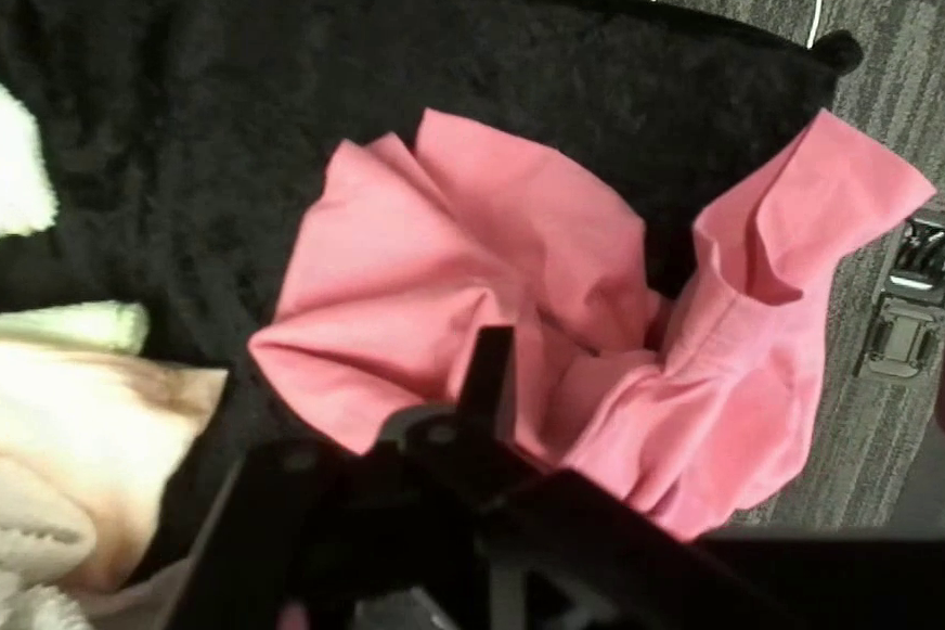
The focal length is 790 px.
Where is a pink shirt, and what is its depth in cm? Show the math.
Pixel: (469, 235)
Endpoints: (310, 209), (823, 343)
Span in the image = sqrt((823 - 310)**2 + (343 - 209)**2) = 530 px
Real span ~ 17.4 cm
Depth = focal length * real span / span in the image = 790 * 17.4 / 530 = 25.9 cm
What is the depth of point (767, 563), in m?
0.090
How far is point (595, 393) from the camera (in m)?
0.232
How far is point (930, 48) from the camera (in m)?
1.331
